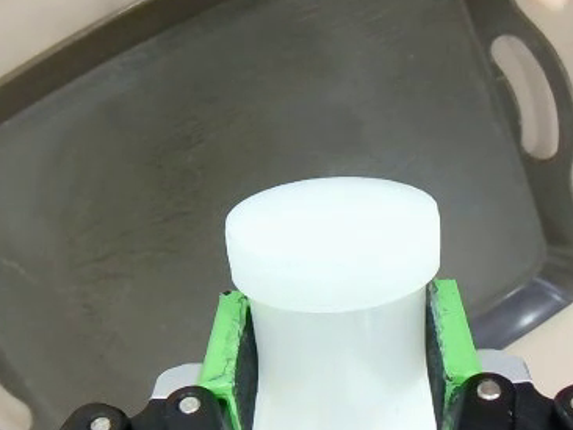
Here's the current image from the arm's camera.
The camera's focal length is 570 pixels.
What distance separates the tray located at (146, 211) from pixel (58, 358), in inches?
distance from the tray located at (146, 211) to pixel (58, 358) is roughly 4.4 inches
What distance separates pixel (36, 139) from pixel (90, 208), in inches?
distance from pixel (36, 139) to pixel (90, 208) is roughly 1.9 inches
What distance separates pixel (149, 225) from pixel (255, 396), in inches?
distance from pixel (149, 225) to pixel (255, 396) is roughly 7.8 inches
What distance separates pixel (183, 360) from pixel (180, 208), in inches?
distance from pixel (183, 360) to pixel (180, 208) is roughly 3.8 inches
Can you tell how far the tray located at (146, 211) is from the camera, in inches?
Relative to the camera, the tray located at (146, 211) sits at a depth of 12.3 inches.
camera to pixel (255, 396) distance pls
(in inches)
The range from the camera to pixel (255, 396) is 5.3 inches.
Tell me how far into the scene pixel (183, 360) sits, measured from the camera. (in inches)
The depth of pixel (183, 360) is 13.4 inches.
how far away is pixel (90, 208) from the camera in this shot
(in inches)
Pixel (90, 208) sits 12.1 inches from the camera.
